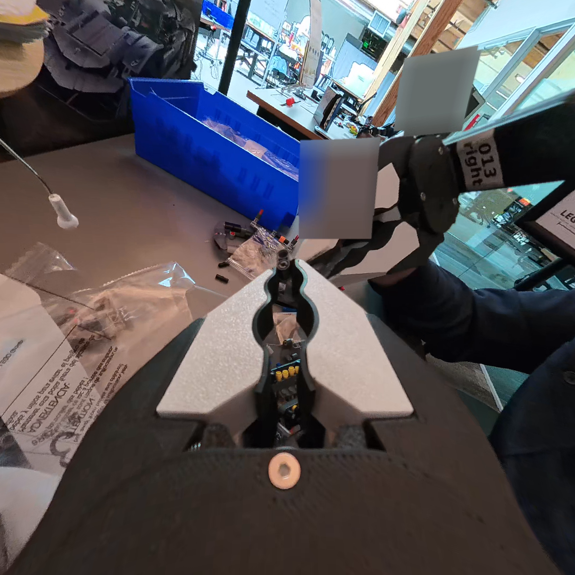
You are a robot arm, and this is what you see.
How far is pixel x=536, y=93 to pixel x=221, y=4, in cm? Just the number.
465.1
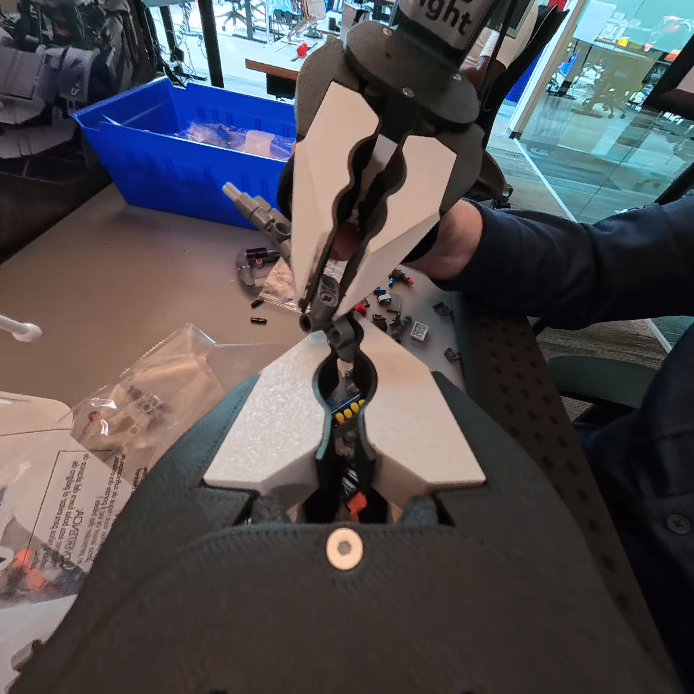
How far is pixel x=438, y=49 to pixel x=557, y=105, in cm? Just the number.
480.2
